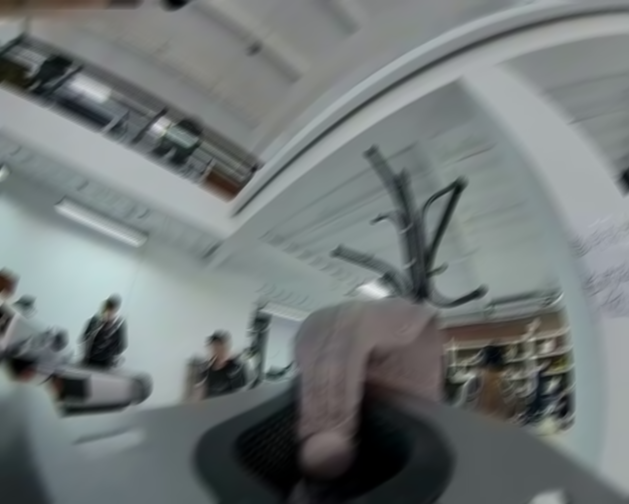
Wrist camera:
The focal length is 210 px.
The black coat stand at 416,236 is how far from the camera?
~0.45 m

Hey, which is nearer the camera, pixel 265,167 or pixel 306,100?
pixel 265,167

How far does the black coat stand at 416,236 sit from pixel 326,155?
~0.95 m

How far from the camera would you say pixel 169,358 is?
~2.32 m

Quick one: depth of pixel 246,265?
~3.27 m

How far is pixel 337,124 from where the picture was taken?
~1.28 m

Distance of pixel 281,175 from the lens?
~1.64 m

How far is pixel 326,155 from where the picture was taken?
~1.20 m

